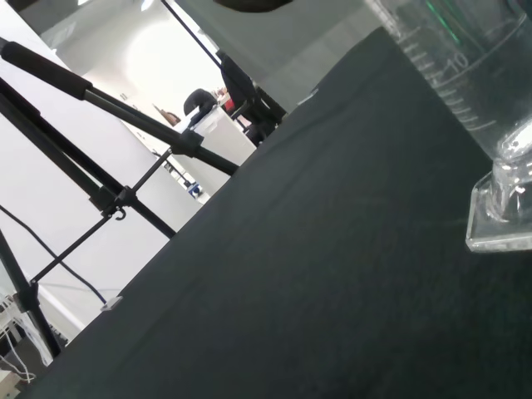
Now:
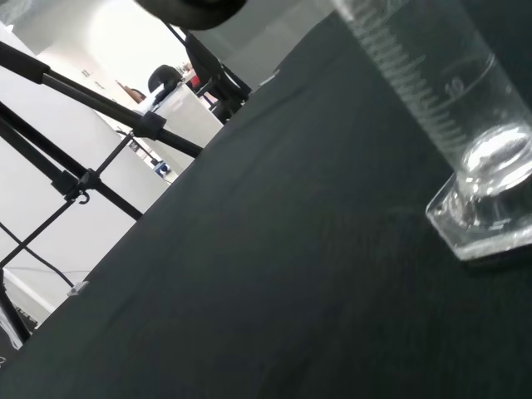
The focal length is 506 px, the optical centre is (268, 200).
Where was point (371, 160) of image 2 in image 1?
[429, 170]
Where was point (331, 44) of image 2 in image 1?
[373, 61]
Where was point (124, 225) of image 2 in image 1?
[157, 244]
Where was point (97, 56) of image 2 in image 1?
[136, 80]
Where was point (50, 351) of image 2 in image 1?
[82, 366]
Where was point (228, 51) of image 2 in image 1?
[264, 73]
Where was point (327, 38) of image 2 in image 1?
[368, 56]
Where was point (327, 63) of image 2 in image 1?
[369, 79]
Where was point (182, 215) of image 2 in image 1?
[219, 231]
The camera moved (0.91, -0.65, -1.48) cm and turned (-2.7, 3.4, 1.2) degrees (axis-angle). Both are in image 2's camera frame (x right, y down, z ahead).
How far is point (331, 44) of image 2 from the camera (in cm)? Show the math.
Same point in image 1: (373, 61)
Lens distortion: small
Corrected for the turn = (373, 61) rotated by (2.7, -3.4, -1.2) degrees = (340, 35)
Disparity in x = 340 - 331 = 9 px, too small to triangulate
Depth ≈ 64.9 cm
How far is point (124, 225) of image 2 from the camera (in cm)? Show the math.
Same point in image 1: (157, 244)
Lens distortion: small
Corrected for the turn = (157, 244) rotated by (2.7, -3.4, -1.2) degrees = (126, 223)
Disparity in x = 126 - 124 = 2 px, too small to triangulate
Depth ≈ 258.8 cm
